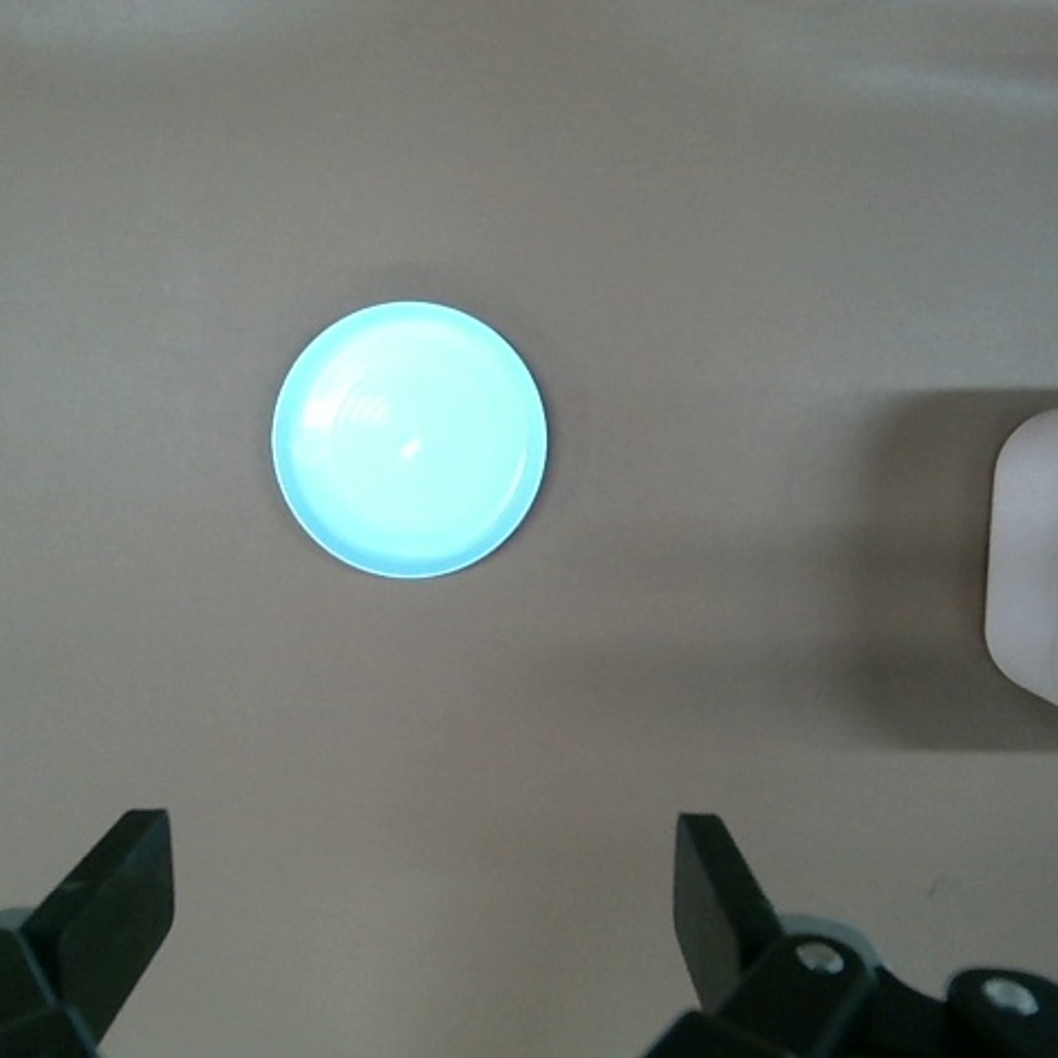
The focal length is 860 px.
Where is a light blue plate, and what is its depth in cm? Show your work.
Pixel: (413, 439)
Endpoints: (272, 440), (547, 440)
Size in pixels = 547 - 272 = 275 px
Physical size ≈ 18.7 cm
Distance = focal length × physical size / size in pixels = 860 × 18.7 / 275 = 58.5 cm
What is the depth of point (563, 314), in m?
0.586
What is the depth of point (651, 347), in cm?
58.8
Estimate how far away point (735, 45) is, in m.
0.570
